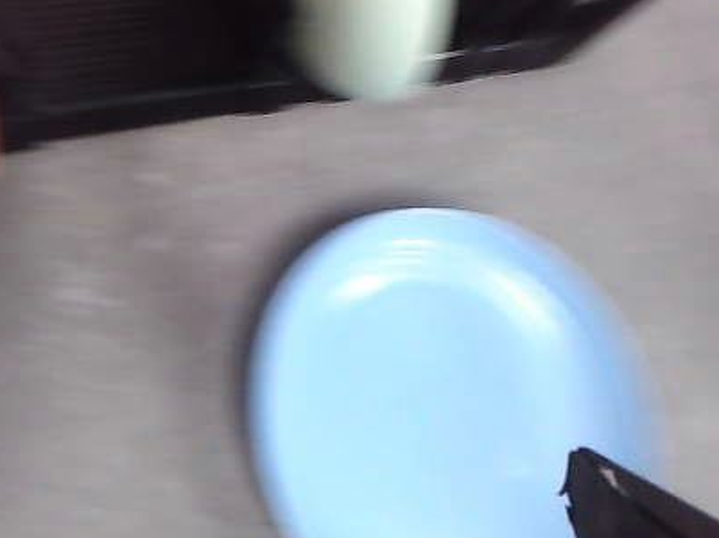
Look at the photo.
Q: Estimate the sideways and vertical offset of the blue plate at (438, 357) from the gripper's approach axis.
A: 83 mm to the right, 99 mm down
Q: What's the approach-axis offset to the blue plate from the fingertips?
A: 246 mm
